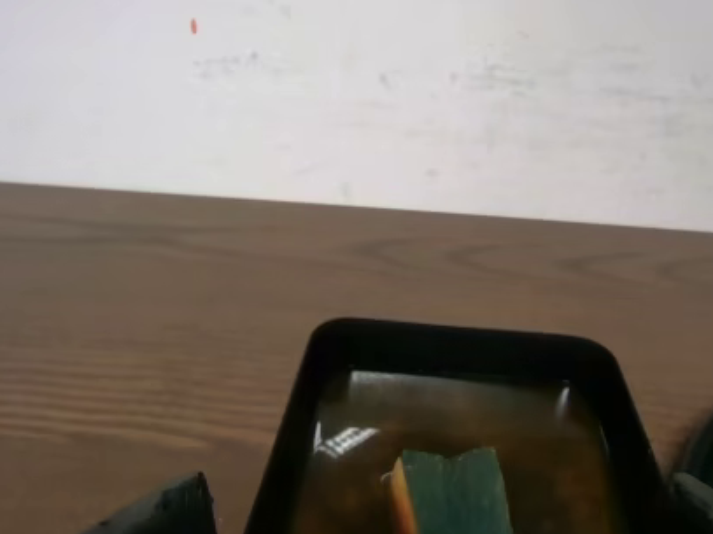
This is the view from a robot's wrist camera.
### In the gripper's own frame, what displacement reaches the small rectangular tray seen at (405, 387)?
0.019 meters to the left, 0.138 meters down and 0.234 meters forward

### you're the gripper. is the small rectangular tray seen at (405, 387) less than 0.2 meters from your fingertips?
no

